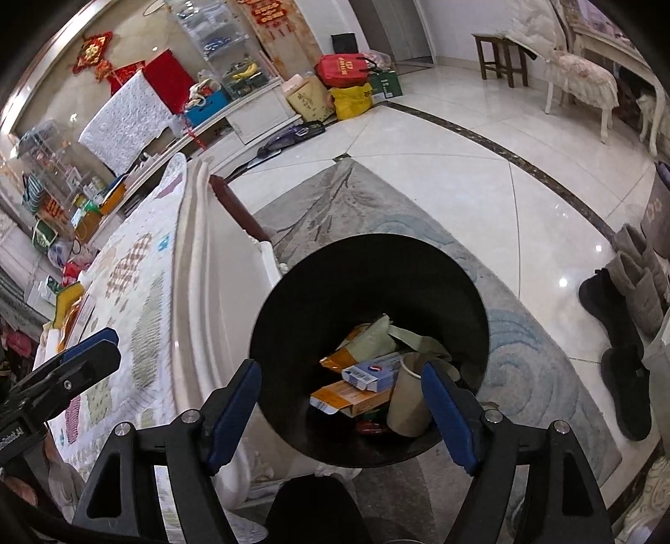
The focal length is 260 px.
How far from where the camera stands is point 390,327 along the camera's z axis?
336 millimetres

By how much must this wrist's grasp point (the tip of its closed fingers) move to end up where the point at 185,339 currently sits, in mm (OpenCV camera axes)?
(-120, -4, 46)

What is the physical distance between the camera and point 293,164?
132.7cm

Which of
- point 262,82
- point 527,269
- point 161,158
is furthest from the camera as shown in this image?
point 161,158

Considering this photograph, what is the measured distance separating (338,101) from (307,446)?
6.155 ft

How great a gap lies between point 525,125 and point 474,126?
33.7 cm

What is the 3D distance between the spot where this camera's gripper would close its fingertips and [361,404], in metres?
0.163

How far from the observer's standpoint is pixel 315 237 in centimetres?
91.0

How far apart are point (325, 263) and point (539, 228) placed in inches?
30.07

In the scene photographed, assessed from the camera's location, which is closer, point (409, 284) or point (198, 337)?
point (198, 337)

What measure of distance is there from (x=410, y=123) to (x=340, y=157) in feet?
1.591

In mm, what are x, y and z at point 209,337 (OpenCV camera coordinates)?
(-112, 35, 206)

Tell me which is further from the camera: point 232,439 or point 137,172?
point 137,172

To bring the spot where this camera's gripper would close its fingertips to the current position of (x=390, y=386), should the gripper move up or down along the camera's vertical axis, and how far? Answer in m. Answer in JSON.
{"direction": "down", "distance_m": 0.071}

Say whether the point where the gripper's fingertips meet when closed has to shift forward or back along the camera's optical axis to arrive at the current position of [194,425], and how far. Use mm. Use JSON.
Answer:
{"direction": "back", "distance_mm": 63}

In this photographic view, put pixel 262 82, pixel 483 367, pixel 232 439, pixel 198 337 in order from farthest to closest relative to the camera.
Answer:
1. pixel 262 82
2. pixel 198 337
3. pixel 483 367
4. pixel 232 439

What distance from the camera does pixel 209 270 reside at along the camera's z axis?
0.886ft

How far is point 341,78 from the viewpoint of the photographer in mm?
1192

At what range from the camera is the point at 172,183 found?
41.9 cm

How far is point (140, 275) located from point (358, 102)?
5.761 ft

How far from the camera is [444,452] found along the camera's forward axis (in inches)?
17.56

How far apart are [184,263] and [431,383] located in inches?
9.79

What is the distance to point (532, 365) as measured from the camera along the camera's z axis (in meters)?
0.459

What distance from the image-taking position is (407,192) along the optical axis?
2.880 feet

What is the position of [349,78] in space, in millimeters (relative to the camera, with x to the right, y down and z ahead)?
(75, -1382, 1195)

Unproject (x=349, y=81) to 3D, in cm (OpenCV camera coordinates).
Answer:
(8.1, -137.6, 121.5)

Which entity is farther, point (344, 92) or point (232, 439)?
point (344, 92)
